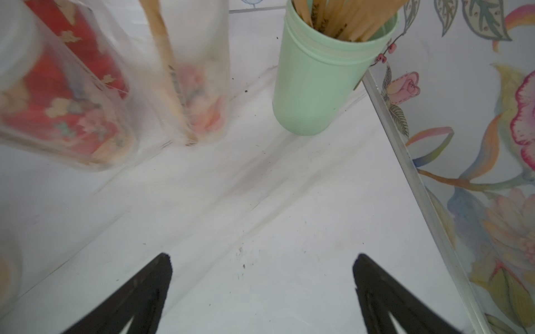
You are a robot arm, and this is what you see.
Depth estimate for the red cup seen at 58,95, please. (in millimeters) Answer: 162 mm
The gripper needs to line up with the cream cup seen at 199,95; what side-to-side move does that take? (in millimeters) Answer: left by 61 mm
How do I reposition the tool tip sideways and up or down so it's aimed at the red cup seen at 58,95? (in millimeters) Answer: left by 179 mm, then up by 62 mm
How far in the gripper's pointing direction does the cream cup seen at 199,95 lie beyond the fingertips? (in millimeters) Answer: 124 mm
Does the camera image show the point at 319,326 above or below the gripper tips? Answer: below
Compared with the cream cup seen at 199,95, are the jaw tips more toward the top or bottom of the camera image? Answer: bottom
